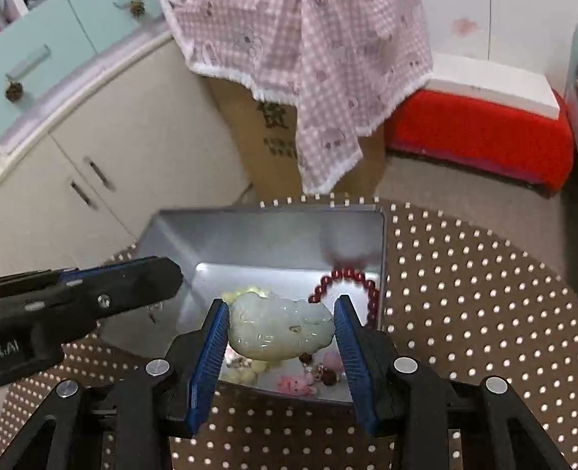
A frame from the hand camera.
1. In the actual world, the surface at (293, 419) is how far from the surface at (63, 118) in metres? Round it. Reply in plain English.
Roughly 0.78 m in a straight line.
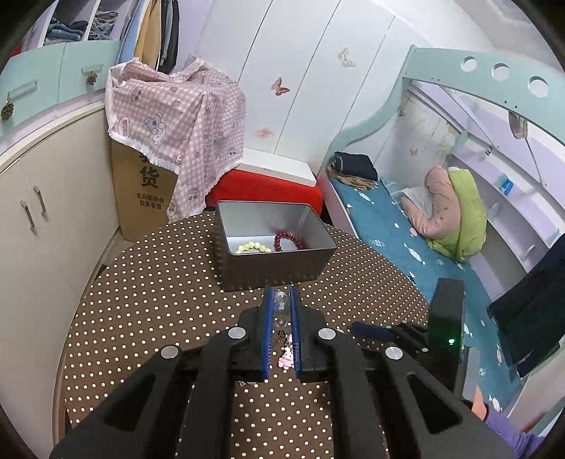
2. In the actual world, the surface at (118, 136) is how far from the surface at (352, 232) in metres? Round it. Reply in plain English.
Roughly 1.16 m in a straight line.
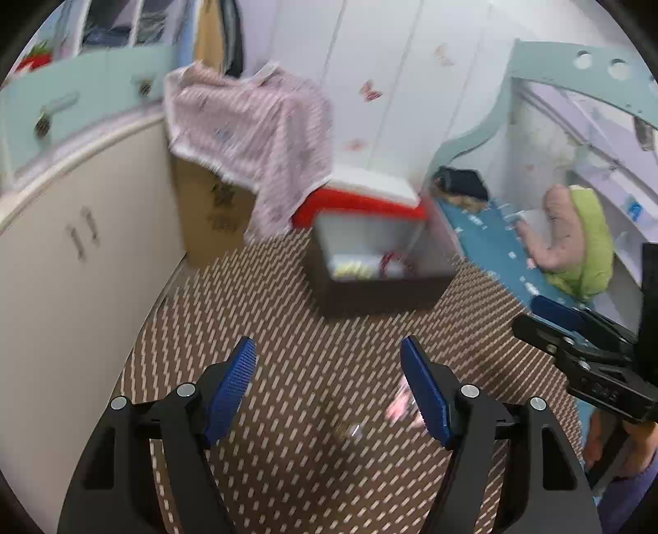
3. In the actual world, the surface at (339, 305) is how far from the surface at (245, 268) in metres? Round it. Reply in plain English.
Roughly 0.12 m in a straight line.
